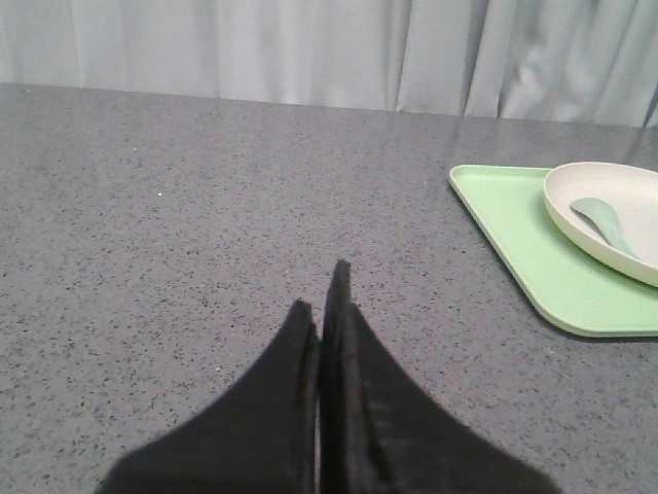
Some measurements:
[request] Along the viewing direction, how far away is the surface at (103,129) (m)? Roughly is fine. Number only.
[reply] 0.59
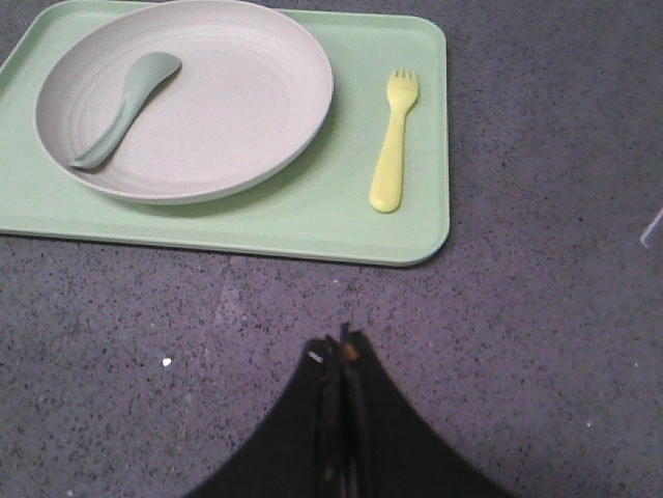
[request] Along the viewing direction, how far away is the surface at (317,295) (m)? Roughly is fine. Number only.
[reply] 0.32
